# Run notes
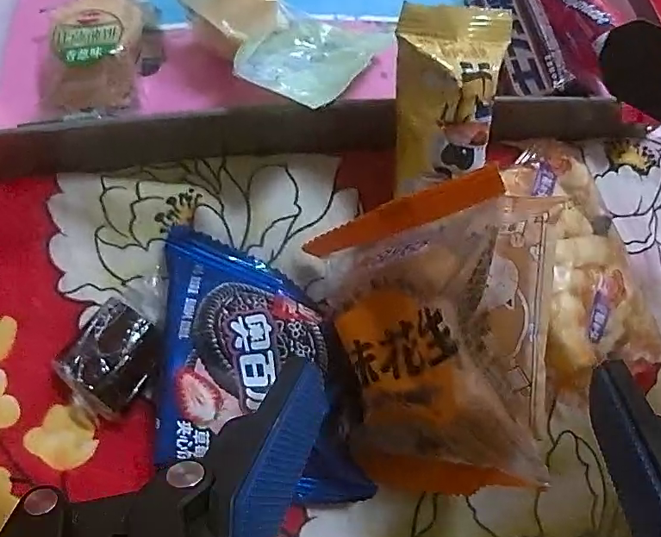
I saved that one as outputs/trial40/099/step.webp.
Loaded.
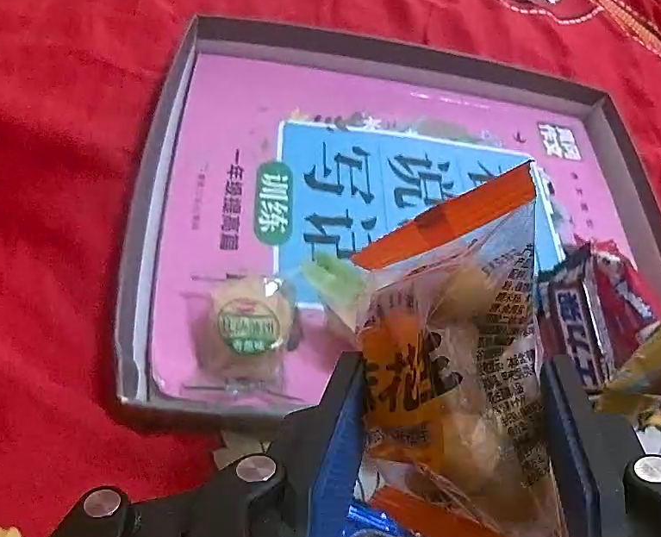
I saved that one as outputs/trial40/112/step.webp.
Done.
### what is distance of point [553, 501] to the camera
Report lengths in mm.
96

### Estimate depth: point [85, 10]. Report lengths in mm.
298

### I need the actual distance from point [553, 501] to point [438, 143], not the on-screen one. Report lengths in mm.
257

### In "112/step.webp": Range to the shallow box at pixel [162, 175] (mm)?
265

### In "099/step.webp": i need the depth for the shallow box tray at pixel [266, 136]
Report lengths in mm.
166

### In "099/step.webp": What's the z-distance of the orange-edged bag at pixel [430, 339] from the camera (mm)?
119

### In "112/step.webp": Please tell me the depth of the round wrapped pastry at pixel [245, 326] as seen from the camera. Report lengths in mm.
216

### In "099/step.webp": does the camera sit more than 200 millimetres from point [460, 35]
no

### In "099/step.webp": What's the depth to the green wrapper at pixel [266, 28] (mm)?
160

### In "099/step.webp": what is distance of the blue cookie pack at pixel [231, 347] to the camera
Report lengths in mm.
146

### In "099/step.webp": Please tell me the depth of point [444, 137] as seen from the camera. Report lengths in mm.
142

